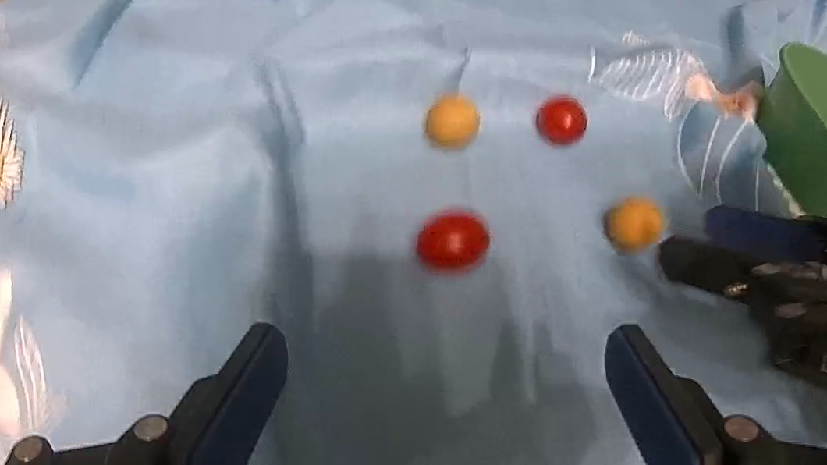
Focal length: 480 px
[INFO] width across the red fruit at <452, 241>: 0.029 metres
